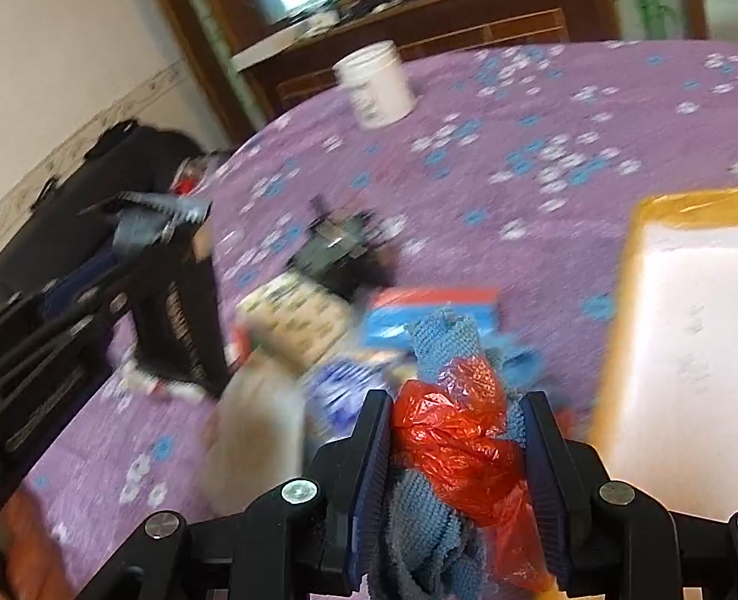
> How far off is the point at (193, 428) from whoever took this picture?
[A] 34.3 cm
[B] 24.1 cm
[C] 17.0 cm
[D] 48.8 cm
[A] 34.3 cm
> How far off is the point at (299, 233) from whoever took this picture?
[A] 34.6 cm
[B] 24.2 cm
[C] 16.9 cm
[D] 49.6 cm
[D] 49.6 cm
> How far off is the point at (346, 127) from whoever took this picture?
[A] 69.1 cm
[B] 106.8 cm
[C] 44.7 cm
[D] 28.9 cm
[A] 69.1 cm
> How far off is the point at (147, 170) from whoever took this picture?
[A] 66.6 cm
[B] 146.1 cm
[B] 146.1 cm
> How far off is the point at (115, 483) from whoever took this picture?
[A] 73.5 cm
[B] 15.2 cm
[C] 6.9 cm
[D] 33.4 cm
[D] 33.4 cm
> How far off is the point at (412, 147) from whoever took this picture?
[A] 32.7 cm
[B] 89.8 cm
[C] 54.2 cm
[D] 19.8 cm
[C] 54.2 cm
